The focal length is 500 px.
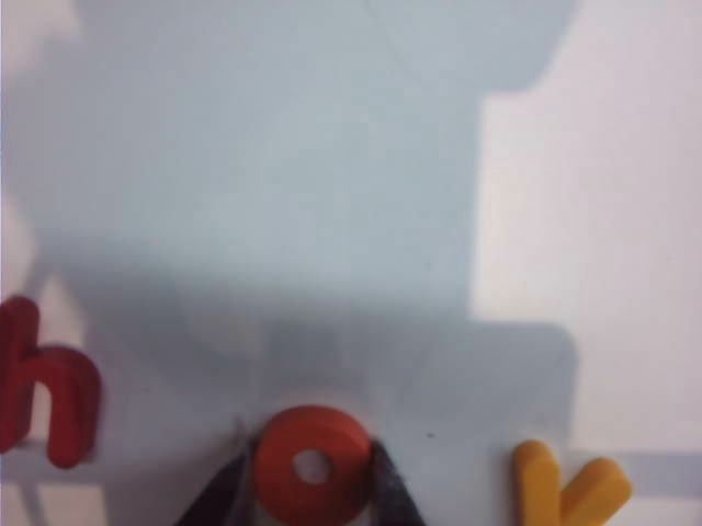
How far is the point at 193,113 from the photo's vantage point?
3.45 inches

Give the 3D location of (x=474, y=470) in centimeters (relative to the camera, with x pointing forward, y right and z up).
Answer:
(10.3, 2.4, -4.3)

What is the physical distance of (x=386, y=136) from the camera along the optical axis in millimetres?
88

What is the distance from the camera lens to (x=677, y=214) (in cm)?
9.0

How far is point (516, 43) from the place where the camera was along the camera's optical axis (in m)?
0.08

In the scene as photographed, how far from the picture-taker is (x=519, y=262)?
0.09 meters

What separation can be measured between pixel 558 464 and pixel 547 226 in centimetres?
4.9

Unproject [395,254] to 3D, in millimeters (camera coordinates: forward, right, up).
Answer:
(93, 7, 1)

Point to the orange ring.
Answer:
(312, 434)

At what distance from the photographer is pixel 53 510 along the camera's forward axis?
107mm

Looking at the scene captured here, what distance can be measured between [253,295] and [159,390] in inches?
1.11

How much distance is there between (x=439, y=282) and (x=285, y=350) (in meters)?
0.03

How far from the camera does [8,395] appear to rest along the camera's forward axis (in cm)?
9.7

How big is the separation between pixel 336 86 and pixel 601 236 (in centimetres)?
5.5

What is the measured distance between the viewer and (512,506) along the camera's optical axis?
104mm
